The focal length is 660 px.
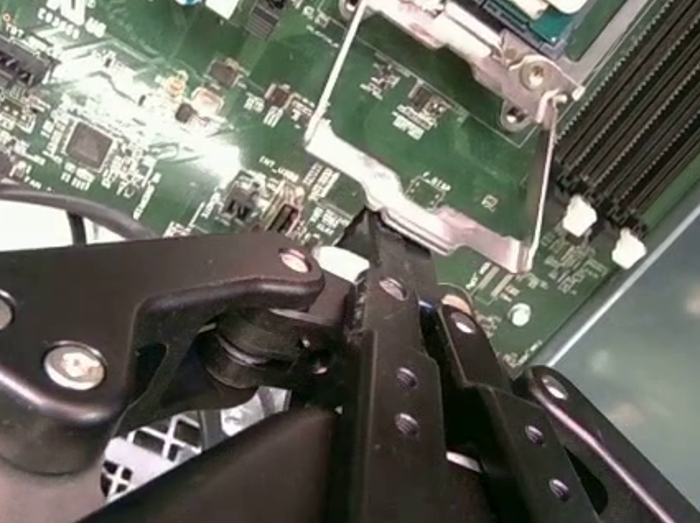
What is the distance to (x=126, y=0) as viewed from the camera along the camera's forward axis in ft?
0.566

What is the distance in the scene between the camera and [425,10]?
172mm

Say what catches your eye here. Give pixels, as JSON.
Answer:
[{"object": "cpu cover", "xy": [434, 217]}]

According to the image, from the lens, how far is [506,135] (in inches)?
7.67

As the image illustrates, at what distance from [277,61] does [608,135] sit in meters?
0.098

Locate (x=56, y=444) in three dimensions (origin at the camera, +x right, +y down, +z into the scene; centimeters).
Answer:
(-3.0, 1.8, 6.5)

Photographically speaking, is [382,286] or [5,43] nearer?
[382,286]

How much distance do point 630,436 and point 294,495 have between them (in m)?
0.141

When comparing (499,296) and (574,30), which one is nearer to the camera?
(574,30)

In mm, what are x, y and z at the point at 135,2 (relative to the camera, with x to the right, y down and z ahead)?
(-56, -68, 173)

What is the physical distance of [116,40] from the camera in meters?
0.177

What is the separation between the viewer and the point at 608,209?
0.633ft

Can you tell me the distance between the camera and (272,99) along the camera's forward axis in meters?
0.186

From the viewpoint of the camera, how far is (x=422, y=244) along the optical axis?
15.5cm

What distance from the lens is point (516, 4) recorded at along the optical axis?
0.564 ft

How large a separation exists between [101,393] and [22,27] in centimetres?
14.5
